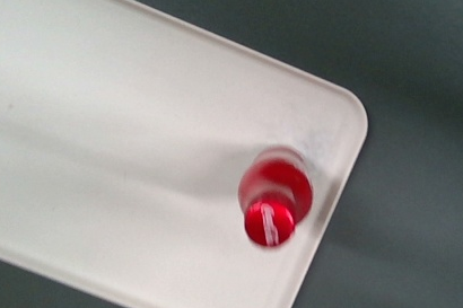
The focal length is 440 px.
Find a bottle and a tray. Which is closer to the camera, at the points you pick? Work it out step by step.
Bottle: pixel (264, 221), depth ≈ 23.2 cm
Tray: pixel (94, 128), depth ≈ 39.8 cm
Comparison: 23.2 < 39.8
Closer to the camera: bottle
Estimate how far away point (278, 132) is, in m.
0.401
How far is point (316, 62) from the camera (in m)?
0.392
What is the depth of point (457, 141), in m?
0.406
